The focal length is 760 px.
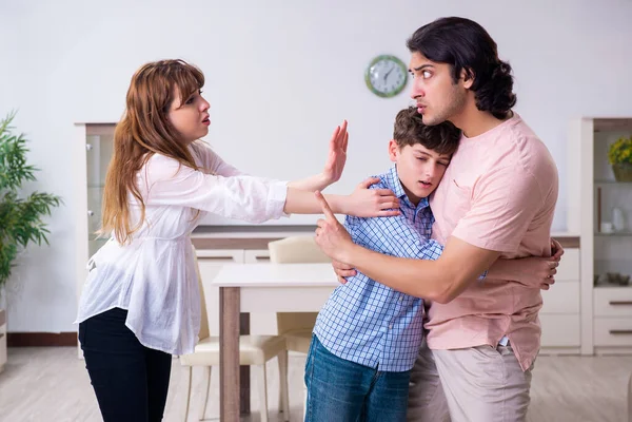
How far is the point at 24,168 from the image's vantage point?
5070 millimetres

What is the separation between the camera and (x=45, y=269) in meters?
5.42

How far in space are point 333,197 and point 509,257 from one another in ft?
1.53

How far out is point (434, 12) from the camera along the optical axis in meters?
5.32

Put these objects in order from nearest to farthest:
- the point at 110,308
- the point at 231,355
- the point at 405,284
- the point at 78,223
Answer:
the point at 405,284
the point at 110,308
the point at 231,355
the point at 78,223

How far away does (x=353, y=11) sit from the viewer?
17.5 ft

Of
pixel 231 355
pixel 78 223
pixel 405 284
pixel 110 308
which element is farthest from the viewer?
pixel 78 223

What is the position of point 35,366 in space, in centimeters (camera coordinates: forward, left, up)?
(480, 178, -99)

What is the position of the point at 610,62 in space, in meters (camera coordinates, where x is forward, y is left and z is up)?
(5.37, -2.09, 1.05)

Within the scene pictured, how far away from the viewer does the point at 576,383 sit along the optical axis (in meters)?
4.34

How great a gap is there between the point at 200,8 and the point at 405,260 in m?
4.11

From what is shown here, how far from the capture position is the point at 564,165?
17.6ft

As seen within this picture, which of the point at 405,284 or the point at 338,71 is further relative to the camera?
the point at 338,71

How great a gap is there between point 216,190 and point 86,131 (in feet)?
10.4

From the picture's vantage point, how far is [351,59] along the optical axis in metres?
5.36

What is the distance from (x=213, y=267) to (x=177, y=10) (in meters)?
1.86

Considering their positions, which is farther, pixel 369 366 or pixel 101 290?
pixel 101 290

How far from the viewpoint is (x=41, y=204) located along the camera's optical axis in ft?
16.9

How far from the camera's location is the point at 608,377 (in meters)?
4.48

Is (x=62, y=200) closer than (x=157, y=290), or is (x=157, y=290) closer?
(x=157, y=290)

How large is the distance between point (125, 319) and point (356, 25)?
145 inches

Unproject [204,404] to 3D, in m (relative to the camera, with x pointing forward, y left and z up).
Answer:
(3.69, 0.54, -0.94)

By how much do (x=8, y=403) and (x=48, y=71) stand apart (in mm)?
2460
